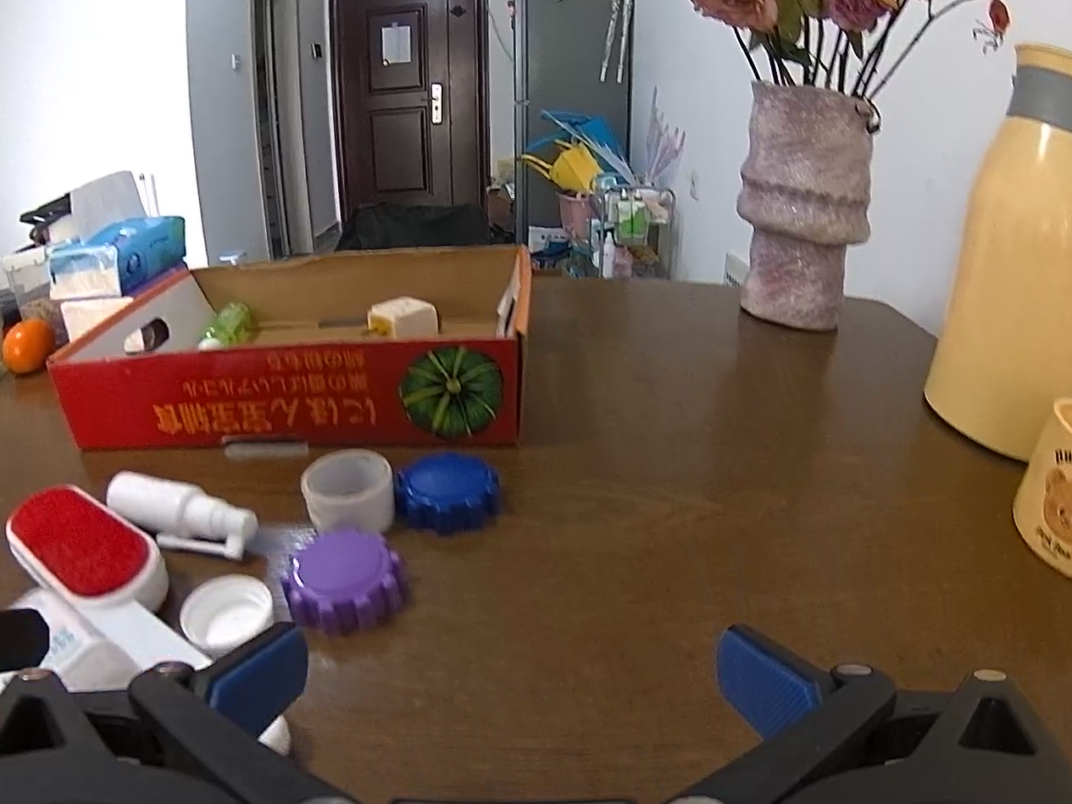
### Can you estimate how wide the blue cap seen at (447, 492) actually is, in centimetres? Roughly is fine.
Best guess: 5 centimetres.

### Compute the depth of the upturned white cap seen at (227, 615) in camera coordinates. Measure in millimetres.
Maybe 238 millimetres.

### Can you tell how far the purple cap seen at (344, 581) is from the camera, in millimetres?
It's about 255 millimetres away.

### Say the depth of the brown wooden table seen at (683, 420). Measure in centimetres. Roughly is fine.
I'd say 40 centimetres.

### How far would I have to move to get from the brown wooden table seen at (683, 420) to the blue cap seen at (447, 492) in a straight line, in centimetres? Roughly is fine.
Best guess: 18 centimetres.

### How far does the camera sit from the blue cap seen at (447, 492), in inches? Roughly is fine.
About 12 inches from the camera.

